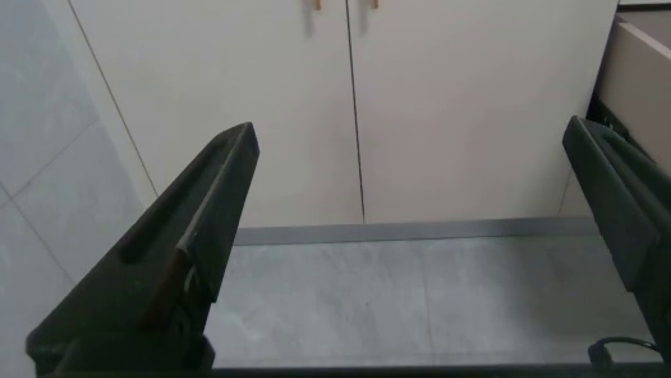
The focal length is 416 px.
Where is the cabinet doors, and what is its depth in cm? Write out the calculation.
Location: (487, 69)
Edge pixels: (354, 69), (596, 69)
Span in the image = 596 − 354 = 242 px
Physical span ≈ 40.6 cm
Depth = focal length × physical span ÷ span in the image = 416 × 40.6 ÷ 242 = 69.8 cm
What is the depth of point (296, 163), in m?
0.801
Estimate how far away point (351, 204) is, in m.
0.874
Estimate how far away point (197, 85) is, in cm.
69.3
